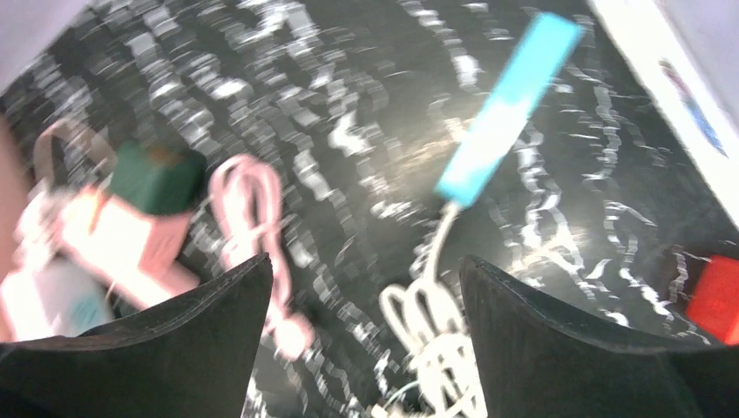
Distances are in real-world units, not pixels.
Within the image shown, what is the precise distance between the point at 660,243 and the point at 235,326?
359 mm

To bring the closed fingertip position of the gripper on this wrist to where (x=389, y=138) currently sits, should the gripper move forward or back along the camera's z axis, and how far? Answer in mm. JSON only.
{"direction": "forward", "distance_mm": 213}

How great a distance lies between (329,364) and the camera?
0.404 metres

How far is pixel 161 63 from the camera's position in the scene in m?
0.406

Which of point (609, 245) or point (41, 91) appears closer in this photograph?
point (609, 245)

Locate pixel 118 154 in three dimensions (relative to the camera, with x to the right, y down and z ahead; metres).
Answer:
(-0.236, -0.055, 0.351)

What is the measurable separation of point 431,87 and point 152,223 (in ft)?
0.975

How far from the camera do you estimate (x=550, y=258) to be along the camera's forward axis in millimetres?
342

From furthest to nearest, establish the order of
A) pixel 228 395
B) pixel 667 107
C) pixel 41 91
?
pixel 41 91, pixel 667 107, pixel 228 395

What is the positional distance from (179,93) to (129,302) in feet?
0.841

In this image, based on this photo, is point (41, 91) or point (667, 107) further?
point (41, 91)

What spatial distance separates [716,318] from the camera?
0.294 m

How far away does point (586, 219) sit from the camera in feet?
1.089

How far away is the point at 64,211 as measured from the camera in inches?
15.95

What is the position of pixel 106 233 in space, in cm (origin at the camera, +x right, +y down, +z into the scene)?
(-26.5, 2.1, 37.7)

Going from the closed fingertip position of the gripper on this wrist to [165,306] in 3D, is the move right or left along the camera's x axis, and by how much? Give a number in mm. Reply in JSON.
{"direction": "left", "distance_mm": 47}

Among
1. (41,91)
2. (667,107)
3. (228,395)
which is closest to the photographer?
(228,395)

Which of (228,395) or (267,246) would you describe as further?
(267,246)

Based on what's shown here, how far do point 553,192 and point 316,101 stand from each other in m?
0.238

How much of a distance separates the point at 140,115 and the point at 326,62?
224 millimetres

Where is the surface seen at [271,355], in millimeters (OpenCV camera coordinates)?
(-110, 159, 418)

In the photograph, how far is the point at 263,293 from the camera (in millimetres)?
135

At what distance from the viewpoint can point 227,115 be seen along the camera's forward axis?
39.6cm

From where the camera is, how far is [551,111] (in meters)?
0.328

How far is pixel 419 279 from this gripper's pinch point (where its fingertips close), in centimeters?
23.3

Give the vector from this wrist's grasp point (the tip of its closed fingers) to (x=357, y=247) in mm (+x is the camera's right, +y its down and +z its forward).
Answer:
(-11, 16, 233)

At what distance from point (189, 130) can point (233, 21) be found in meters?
0.123
